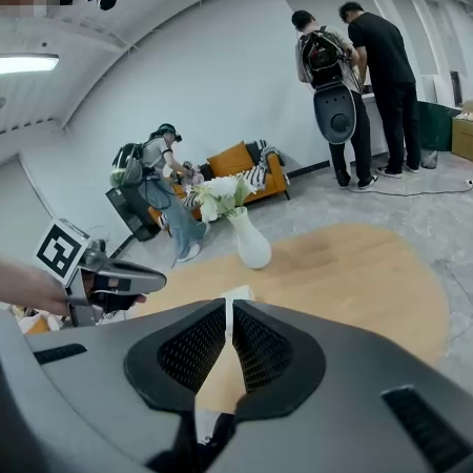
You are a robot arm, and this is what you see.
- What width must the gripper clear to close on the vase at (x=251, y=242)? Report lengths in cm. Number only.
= 7.7
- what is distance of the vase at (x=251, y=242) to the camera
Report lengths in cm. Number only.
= 44.9
